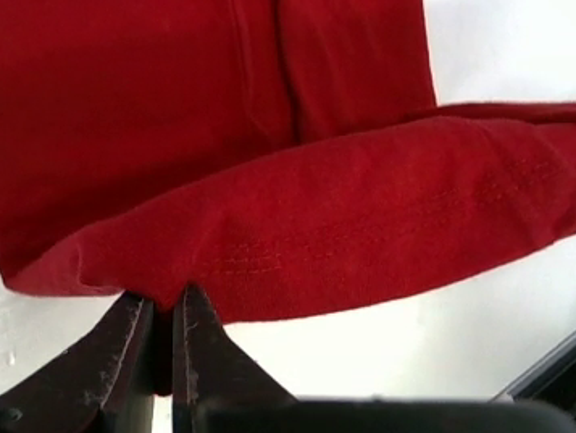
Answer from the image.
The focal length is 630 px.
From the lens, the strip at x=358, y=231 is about 18.0 cm away.
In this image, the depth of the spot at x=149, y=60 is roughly 25.5 cm.
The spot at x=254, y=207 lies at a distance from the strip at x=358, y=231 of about 3.2 cm.
